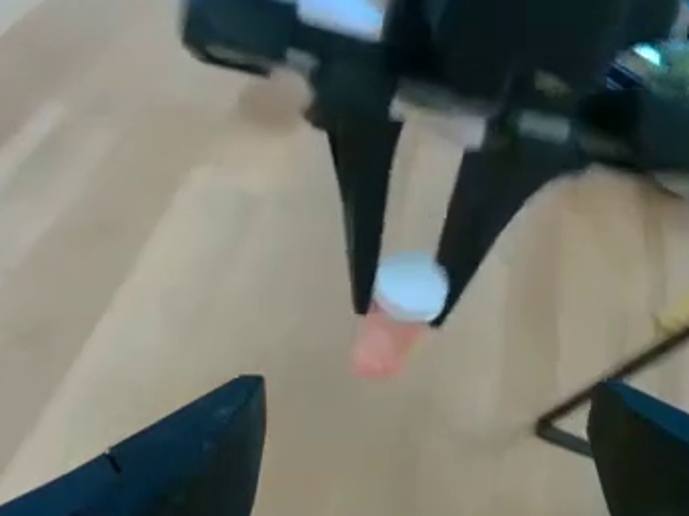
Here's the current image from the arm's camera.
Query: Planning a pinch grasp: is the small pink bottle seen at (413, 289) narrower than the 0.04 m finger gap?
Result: yes
